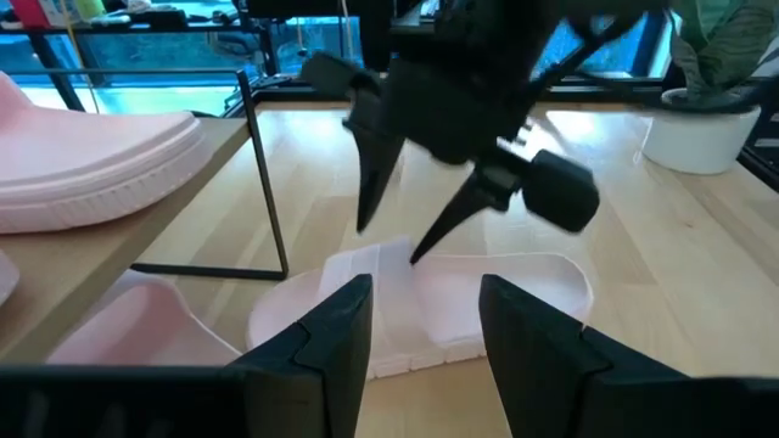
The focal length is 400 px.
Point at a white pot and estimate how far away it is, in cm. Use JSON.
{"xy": [694, 144], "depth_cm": 45.8}
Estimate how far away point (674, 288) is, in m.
0.328
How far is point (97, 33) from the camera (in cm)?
178.4
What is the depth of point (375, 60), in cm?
99.2
